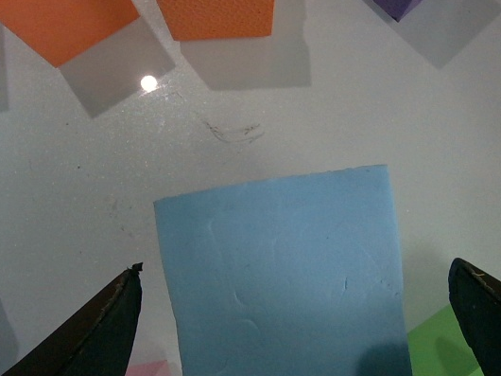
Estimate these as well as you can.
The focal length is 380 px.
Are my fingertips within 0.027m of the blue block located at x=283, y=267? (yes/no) Yes.
